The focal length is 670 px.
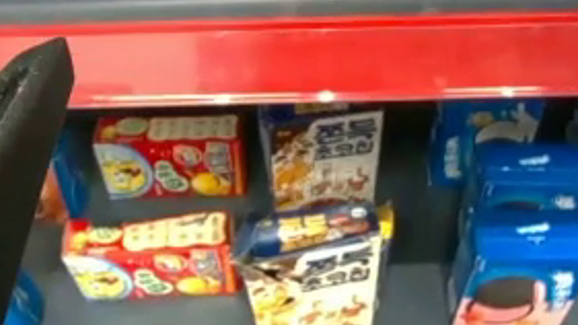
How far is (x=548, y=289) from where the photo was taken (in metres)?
0.58

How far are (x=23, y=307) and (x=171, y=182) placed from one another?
0.18 metres

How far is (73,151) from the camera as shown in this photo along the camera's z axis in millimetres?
661

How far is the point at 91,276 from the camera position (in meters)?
0.60

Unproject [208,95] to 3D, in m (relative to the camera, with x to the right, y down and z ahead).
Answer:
(-0.036, -0.031, 0.310)

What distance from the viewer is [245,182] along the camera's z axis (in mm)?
686

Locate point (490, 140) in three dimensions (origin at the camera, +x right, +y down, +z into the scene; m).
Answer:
(0.192, -0.021, 0.643)

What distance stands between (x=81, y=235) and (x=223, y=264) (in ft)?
0.41

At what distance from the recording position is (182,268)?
0.60m

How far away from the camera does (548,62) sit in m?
0.31

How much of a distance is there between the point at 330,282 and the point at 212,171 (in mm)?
184

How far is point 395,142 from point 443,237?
11.9cm

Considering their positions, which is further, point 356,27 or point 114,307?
point 114,307

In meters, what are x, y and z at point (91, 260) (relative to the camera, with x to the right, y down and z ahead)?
(-0.169, 0.083, 0.585)

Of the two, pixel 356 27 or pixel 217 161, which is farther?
pixel 217 161

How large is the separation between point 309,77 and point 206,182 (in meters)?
0.39

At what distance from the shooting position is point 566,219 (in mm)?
561

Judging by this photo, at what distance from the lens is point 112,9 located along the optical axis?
0.30 meters

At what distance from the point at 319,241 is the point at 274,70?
0.24 meters

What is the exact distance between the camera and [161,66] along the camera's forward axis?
300mm
